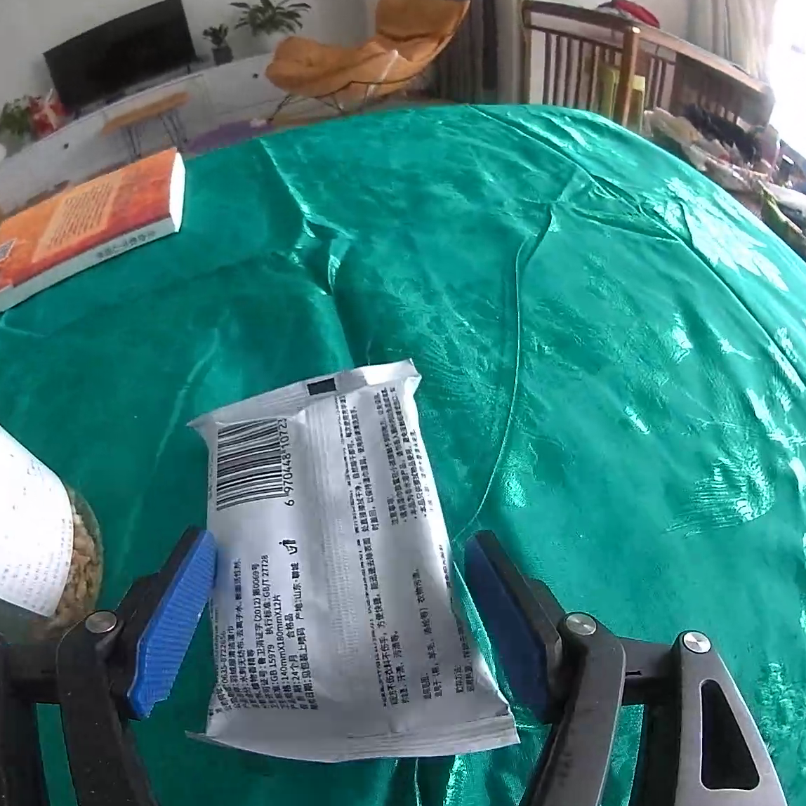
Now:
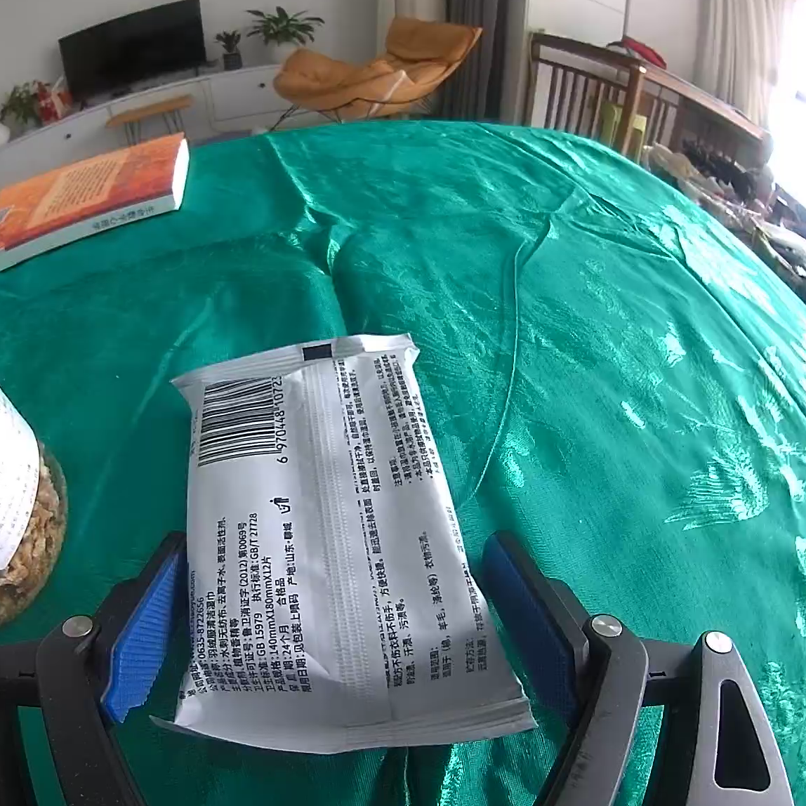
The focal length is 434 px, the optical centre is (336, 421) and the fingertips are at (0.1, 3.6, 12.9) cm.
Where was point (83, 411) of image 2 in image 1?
[108, 453]
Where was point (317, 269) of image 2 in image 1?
[319, 290]
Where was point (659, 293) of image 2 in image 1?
[665, 281]
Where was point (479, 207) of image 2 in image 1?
[478, 203]
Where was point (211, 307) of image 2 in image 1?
[219, 338]
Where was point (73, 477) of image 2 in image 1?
[105, 519]
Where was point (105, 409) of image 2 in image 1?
[128, 450]
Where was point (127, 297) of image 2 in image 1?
[138, 331]
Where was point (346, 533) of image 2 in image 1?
[346, 571]
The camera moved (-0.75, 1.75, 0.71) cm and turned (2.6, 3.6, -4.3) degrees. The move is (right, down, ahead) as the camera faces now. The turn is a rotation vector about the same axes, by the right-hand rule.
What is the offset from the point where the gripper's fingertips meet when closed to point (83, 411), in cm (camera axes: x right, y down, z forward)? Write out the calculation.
In image 1: (108, 453)
Lens distortion: too large to triangulate
Estimated depth: about 15.4 cm
Right of the camera: about -10.2 cm
Down from the camera: about -0.4 cm
From the fingertips = (right, down, depth) - fingertips = (-10.2, -0.4, 15.4) - (0.1, 3.6, 12.9) = (-10.3, -4.0, 2.5) cm
If I closed now, would that point be between the fingertips? no
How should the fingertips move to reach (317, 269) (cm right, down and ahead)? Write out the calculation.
In image 1: (319, 290)
Lens distortion: small
Corrected for the turn = (319, 290) rotated by (-2.6, -3.6, 4.3) degrees = (301, 309)
Shift in y = 309 - 269 = 40 px
Pixels from centre = 309 - 421 = -112 px
Depth = (focal length * move down - pixels from centre * move ahead) / shift = (434 * 1.75 - (-112) * 0.71) / 40 = (759.5 - (-79.52)) / 40 = 839.02 / 40 = 21.0 cm
Right of the camera: about -0.9 cm
Down from the camera: about -7.7 cm
From the fingertips = (right, down, depth) - fingertips = (-0.9, -7.7, 21.0) - (0.1, 3.6, 12.9) = (-1.0, -11.3, 8.1) cm
If I closed now, would that point be between the fingertips? no
